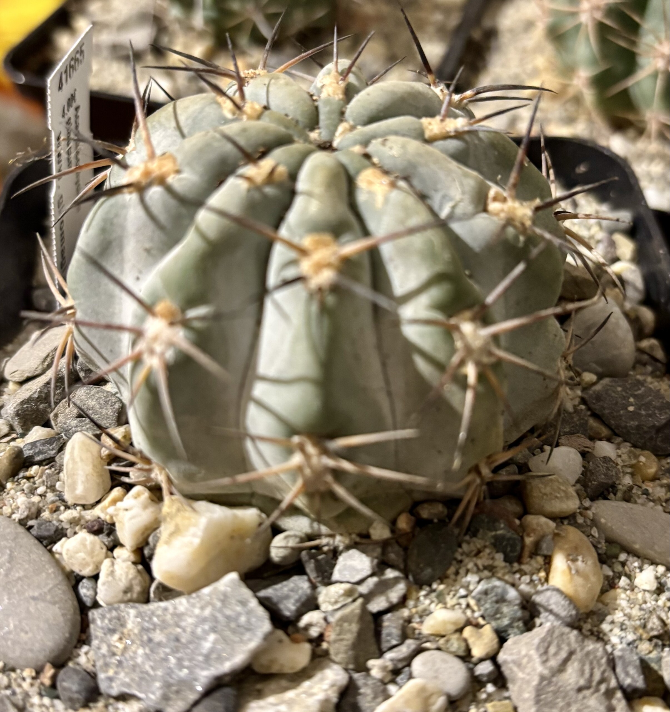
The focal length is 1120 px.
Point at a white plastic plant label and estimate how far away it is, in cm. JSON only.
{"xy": [68, 144], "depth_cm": 18.3}
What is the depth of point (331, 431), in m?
0.136
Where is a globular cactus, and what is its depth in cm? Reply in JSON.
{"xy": [323, 293], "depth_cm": 13.1}
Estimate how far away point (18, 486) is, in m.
0.167
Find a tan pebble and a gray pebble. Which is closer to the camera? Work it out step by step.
Tan pebble: pixel (207, 543), depth ~ 14.7 cm
Gray pebble: pixel (604, 342), depth ~ 18.7 cm
Comparison: 14.7 < 18.7
Closer: tan pebble
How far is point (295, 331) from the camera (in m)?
0.133
